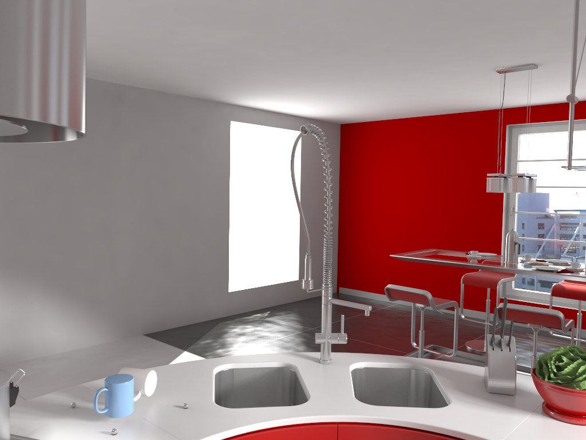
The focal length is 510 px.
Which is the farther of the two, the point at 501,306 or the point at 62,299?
the point at 62,299

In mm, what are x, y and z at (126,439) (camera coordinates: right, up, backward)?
(-445, -587, -1357)

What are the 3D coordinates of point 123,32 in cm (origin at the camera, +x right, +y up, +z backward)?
(-114, 126, -343)

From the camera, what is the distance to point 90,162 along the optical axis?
16.1 feet

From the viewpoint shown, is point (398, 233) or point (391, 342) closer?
point (391, 342)

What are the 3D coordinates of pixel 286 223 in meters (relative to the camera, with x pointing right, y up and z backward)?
(-0.09, -0.05, -7.37)

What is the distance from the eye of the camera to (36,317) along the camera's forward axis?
15.1 feet

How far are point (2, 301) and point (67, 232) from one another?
0.80 metres

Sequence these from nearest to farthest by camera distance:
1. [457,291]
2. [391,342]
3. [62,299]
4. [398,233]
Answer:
1. [62,299]
2. [391,342]
3. [457,291]
4. [398,233]

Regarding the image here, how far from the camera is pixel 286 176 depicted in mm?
7339

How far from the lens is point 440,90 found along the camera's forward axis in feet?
16.8

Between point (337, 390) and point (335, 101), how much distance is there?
456 centimetres

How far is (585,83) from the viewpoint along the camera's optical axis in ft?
15.5

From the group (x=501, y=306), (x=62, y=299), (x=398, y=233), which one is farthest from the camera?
(x=398, y=233)

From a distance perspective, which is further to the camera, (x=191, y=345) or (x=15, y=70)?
(x=191, y=345)

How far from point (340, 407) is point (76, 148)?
13.4 feet

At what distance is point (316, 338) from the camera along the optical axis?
6.49 ft

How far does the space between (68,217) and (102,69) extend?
4.62ft

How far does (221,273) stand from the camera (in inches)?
243

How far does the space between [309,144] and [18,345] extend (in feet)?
14.5

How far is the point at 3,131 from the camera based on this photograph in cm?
99

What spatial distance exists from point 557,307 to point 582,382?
4.87 meters

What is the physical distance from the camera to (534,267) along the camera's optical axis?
12.6ft
